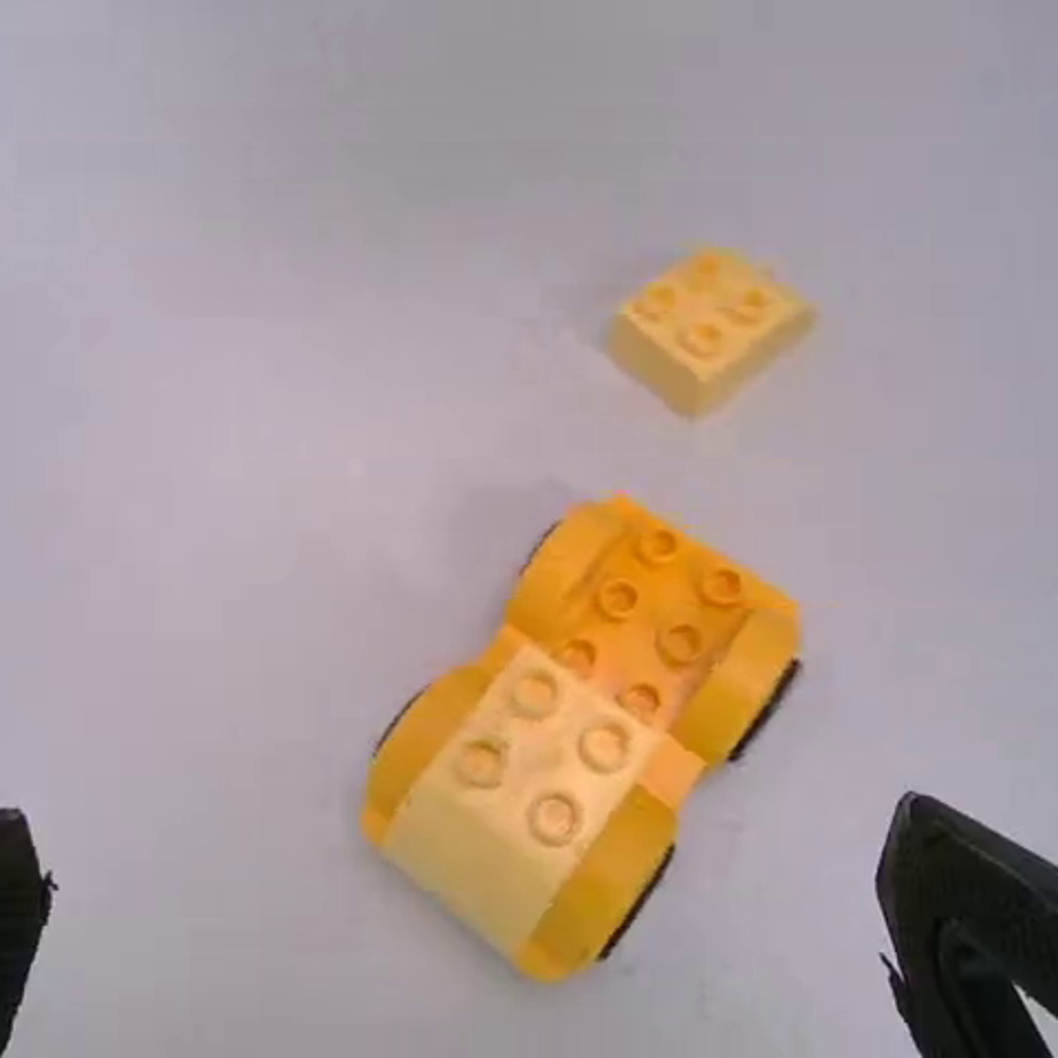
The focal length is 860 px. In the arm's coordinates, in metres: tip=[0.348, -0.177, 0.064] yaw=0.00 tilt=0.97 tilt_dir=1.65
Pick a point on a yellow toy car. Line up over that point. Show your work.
Yellow toy car: at (534, 748)
Spot straight below the gripper: (499, 911)
Error right in the picture ≈ 0.008 m
Error up in the picture ≈ 0.028 m
Picture right, in the arm's axes = (cos(yaw), sin(yaw)) = (cos(0.00), sin(0.00)) = (1.000, 0.000)
Picture up, in the arm's axes = (-sin(yaw), cos(yaw)) = (0.000, 1.000)
Move = error right * picture right + error up * picture up = 0.008 * (1.000, 0.000) + 0.028 * (0.000, 1.000) = (0.008, 0.028) m
Target = tip + move = (0.348, -0.177) + (0.008, 0.028) = (0.356, -0.149) m
Length of the move = sqrt(0.008^2 + 0.028^2) = 0.029 m
Lined up before moving (within 0.02 m)? 0.029 >= 0.02, so no
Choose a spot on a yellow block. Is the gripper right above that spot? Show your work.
Yellow block: at (710, 333)
Spot straight below the gripper: (499, 911)
Error right in the picture ≈ 0.057 m
Error up in the picture ≈ 0.136 m
Picture right, in the arm's axes = (cos(yaw), sin(yaw)) = (cos(0.00), sin(0.00)) = (1.000, 0.000)
Picture up, in the arm's axes = (-sin(yaw), cos(yaw)) = (0.000, 1.000)
Move = error right * picture right + error up * picture up = 0.057 * (1.000, 0.000) + 0.136 * (0.000, 1.000) = (0.057, 0.136) m
Target = tip + move = (0.348, -0.177) + (0.057, 0.136) = (0.405, -0.041) m
Length of the move = sqrt(0.057^2 + 0.136^2) = 0.147 m
Lined up (within 0.02 m)? 0.147 >= 0.02, so no
